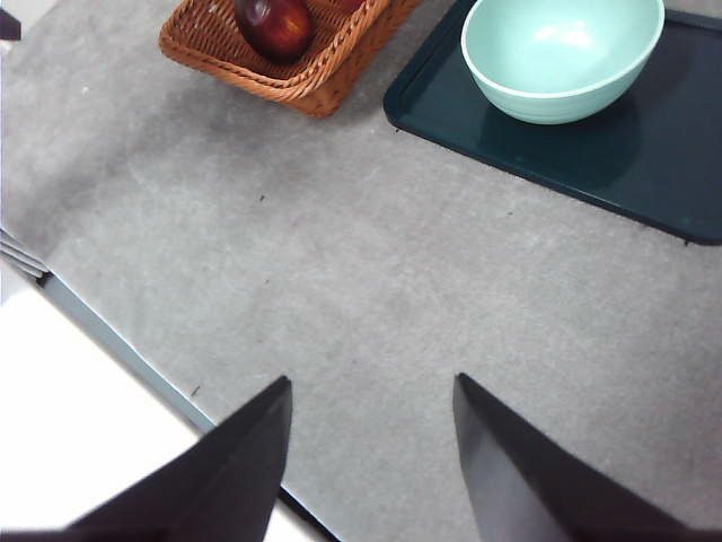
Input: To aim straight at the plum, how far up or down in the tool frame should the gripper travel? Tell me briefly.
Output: Estimate: 11cm up.
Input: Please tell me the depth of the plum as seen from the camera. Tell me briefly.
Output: Approximately 42cm.
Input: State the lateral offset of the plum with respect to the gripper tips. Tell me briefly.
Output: Roughly 8cm to the left for the plum.
